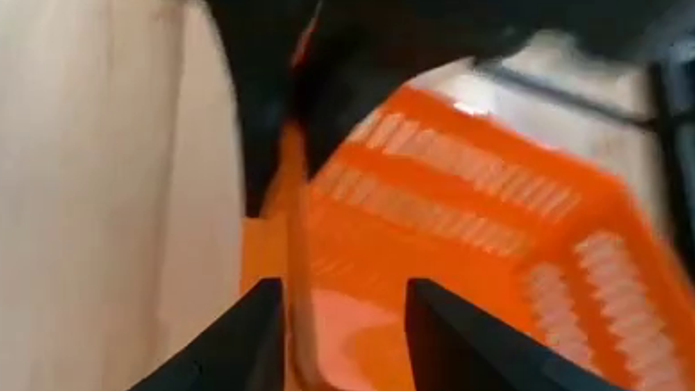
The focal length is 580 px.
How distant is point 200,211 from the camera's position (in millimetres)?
248

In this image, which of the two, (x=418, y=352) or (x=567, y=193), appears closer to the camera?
(x=418, y=352)

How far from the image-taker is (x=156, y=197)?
9.37 inches

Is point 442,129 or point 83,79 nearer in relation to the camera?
point 442,129

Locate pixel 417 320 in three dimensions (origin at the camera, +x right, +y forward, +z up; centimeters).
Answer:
(1.2, 10.0, -2.1)

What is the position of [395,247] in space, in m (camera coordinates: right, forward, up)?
(0.018, 0.232, -0.020)

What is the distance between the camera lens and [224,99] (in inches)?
10.59

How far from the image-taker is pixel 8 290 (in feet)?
0.650

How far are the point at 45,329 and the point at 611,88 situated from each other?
426 millimetres

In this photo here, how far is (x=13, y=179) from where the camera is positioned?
0.683 ft

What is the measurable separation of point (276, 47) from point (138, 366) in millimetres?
152

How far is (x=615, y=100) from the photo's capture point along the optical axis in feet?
1.509

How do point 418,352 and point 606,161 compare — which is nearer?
point 418,352

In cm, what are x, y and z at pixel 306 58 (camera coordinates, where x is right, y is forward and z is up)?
(-0.9, 13.0, 3.1)

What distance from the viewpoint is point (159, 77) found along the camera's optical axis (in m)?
0.253

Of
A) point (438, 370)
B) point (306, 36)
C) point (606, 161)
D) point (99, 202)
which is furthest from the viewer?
point (606, 161)

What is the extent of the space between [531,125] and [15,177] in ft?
1.013

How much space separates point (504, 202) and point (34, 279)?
18.0cm

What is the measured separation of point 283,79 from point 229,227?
0.137 metres

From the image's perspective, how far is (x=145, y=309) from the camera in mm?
224

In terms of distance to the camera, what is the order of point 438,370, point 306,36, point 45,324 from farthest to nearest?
point 45,324 → point 306,36 → point 438,370

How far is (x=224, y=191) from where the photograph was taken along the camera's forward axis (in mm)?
257
